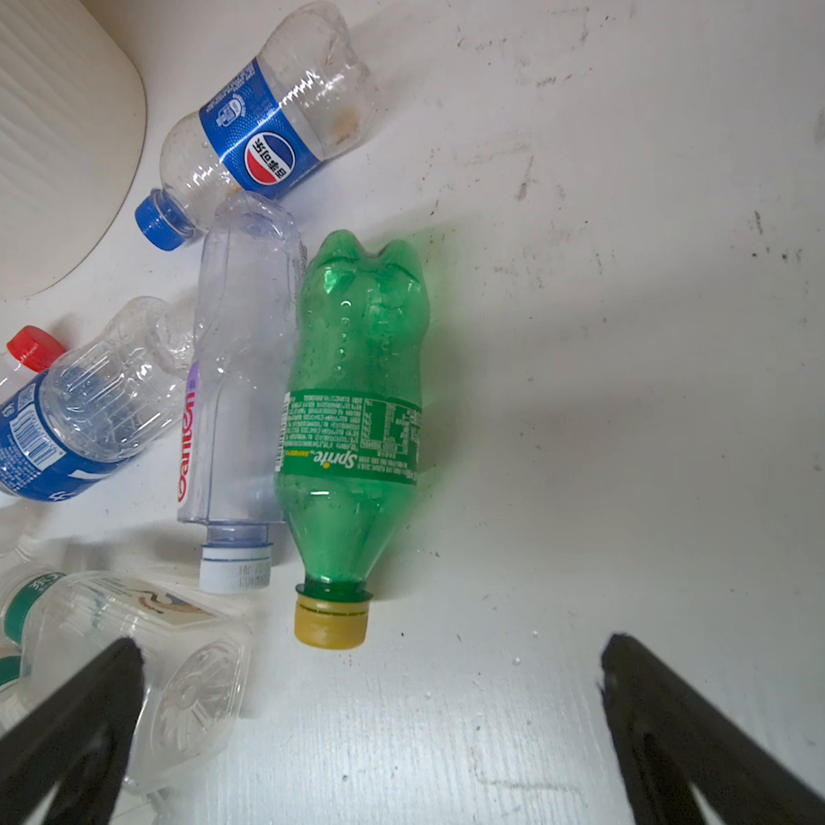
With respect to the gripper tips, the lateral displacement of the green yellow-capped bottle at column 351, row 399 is 0.6cm left.
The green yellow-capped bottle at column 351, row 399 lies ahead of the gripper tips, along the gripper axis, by 9.7cm.
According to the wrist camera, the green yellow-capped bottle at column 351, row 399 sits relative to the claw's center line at 0.8cm up.
